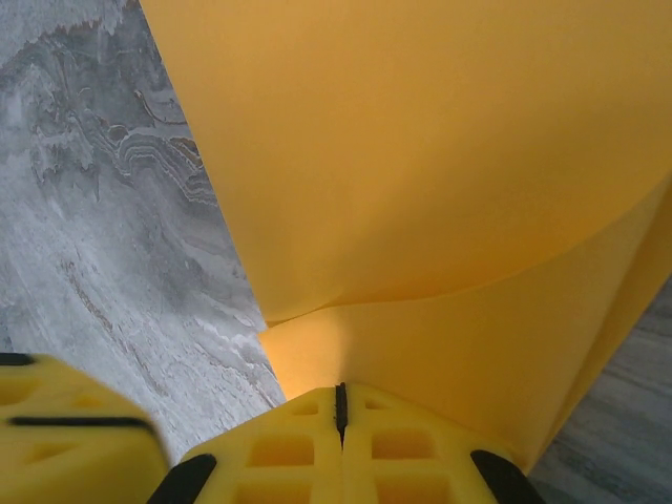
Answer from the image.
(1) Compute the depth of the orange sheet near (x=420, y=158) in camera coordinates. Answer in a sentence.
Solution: From the lens, the orange sheet near (x=420, y=158) is about 2.7 inches away.
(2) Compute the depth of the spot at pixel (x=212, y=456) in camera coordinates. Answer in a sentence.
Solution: From the lens, the spot at pixel (x=212, y=456) is about 2.5 inches away.
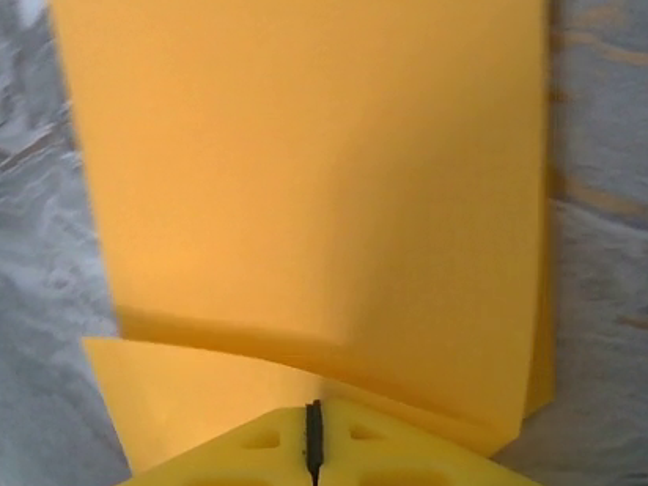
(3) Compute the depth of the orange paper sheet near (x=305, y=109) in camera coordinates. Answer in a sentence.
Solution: From the lens, the orange paper sheet near (x=305, y=109) is about 3.5 inches away.
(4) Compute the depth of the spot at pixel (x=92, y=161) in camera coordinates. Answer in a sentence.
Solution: From the lens, the spot at pixel (x=92, y=161) is about 5.1 inches away.
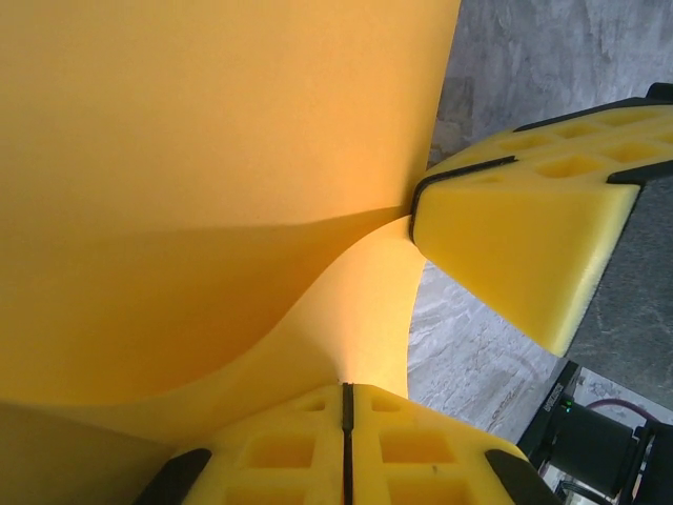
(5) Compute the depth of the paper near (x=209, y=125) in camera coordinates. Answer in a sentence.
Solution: From the lens, the paper near (x=209, y=125) is about 2.0 inches away.
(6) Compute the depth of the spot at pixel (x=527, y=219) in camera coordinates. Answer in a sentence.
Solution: From the lens, the spot at pixel (x=527, y=219) is about 2.9 inches away.
